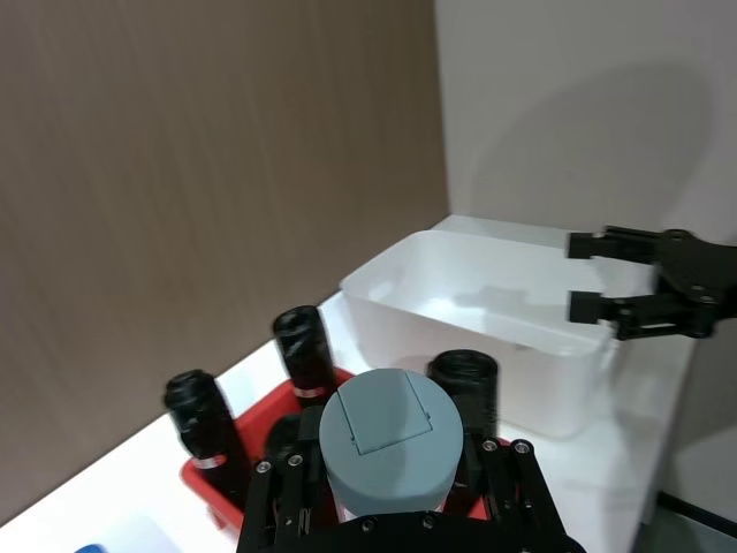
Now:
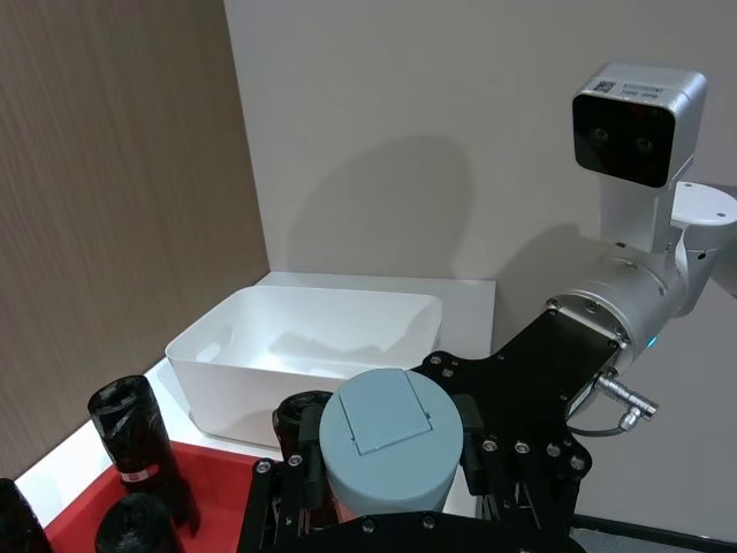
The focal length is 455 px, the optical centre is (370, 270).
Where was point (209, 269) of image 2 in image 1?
[390, 208]
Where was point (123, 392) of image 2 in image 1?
[300, 319]
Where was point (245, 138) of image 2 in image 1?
[437, 75]
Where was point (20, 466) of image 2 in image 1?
[225, 363]
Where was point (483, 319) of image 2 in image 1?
hidden
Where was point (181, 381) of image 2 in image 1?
[353, 315]
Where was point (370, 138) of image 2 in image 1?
[578, 71]
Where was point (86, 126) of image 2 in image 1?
[290, 67]
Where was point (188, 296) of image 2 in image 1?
[368, 233]
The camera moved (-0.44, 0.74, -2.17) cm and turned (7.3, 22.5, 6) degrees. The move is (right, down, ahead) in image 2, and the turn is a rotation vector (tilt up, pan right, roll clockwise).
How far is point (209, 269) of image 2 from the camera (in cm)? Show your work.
Match in image 1: (390, 208)
Lens distortion: small
Without the rotation = (390, 208) rotated by (-7.3, -22.5, -6) degrees = (201, 273)
Parallax in x = 201 - 209 = -8 px, too small to triangulate
Estimated depth ~ 82.0 cm
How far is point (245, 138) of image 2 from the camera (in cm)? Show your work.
Match in image 1: (437, 75)
Lens distortion: small
Without the rotation = (437, 75) rotated by (-7.3, -22.5, -6) degrees = (239, 140)
Parallax in x = 239 - 245 = -6 px, too small to triangulate
Estimated depth ~ 91.9 cm
